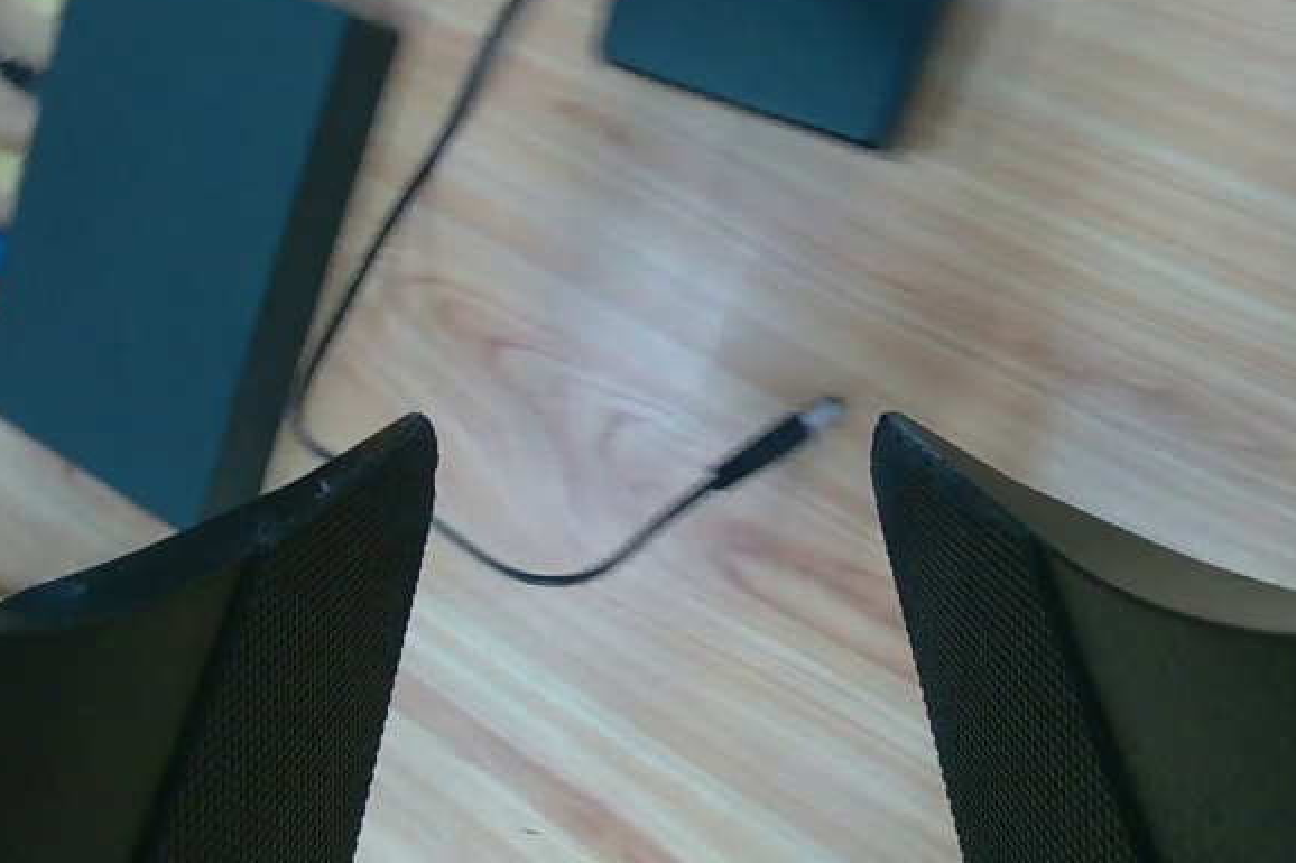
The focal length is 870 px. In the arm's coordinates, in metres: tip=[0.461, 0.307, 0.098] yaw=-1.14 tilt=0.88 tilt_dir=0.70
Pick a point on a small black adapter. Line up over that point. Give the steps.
Small black adapter: at (797, 12)
Spot straight below the gripper: (750, 394)
Gap right in the picture ~ 0.018 m
Gap up in the picture ~ 0.084 m
Picture right, in the arm's axes = (cos(yaw), sin(yaw)) = (cos(-1.14), sin(-1.14)) = (0.418, -0.909)
Picture up, in the arm's axes = (-sin(yaw), cos(yaw)) = (0.909, 0.418)
Move = gap right * picture right + gap up * picture up = 0.018 * (0.418, -0.909) + 0.084 * (0.909, 0.418) = (0.084, 0.019) m
Goal = tip + move = (0.461, 0.307) + (0.084, 0.019) = (0.545, 0.326) m
Distance to move = sqrt(0.084**2 + 0.019**2) = 0.086 m
Already lined up (within 0.02 m)? 0.086 >= 0.02, so no
